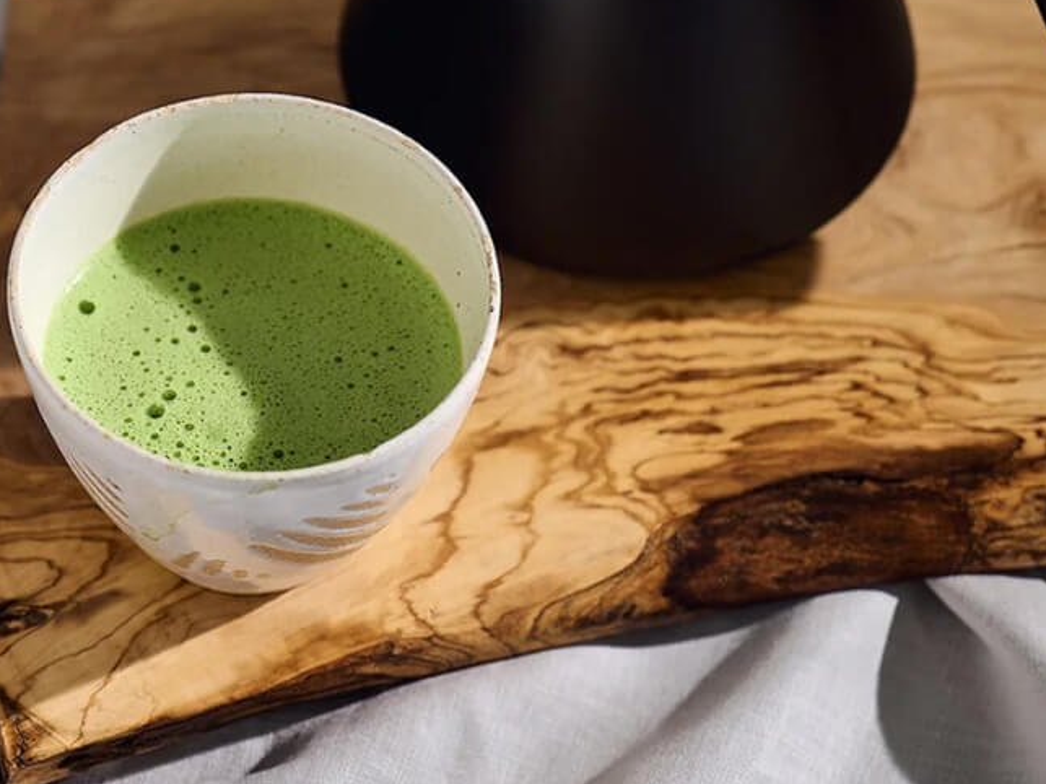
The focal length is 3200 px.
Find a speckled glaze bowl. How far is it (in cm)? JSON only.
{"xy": [287, 168], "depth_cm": 76.5}
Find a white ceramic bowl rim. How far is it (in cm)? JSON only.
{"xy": [272, 472], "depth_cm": 70.1}
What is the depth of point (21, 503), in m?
0.764
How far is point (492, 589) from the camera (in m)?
0.759
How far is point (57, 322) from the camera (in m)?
0.739
